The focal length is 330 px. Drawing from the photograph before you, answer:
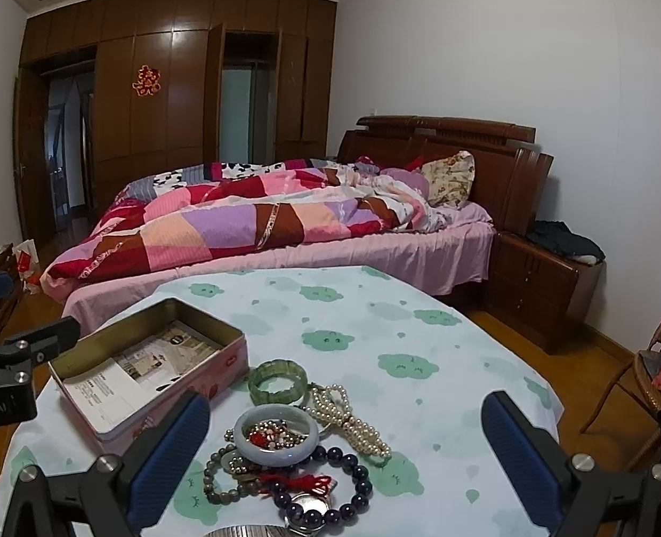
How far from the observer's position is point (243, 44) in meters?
3.03

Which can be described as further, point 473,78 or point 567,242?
point 473,78

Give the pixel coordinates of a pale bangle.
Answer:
(246, 430)

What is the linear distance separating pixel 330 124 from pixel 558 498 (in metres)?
3.98

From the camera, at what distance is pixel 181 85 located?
8.869 ft

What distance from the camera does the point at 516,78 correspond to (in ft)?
5.10

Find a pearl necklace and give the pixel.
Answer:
(353, 422)

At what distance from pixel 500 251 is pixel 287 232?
3.605 ft

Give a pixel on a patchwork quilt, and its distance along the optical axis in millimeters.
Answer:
(273, 225), 1133 millimeters

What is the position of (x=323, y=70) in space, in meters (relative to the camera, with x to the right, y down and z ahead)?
(-0.103, -2.334, 3.328)

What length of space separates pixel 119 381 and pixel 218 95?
124.62 inches

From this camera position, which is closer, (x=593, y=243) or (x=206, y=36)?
(x=593, y=243)

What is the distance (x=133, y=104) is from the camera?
2517 millimetres

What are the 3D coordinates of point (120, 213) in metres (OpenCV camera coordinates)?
(-0.999, -0.285, 1.316)

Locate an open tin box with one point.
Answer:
(86, 358)

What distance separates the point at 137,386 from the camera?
0.30m

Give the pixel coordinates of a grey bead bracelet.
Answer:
[217,481]

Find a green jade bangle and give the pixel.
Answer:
[278, 382]

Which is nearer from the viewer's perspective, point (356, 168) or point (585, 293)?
point (585, 293)

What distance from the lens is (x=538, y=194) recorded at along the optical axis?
4.829ft

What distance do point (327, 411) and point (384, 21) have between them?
341.1cm

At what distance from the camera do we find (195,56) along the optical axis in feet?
8.66

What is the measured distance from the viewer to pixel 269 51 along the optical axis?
9.885 ft
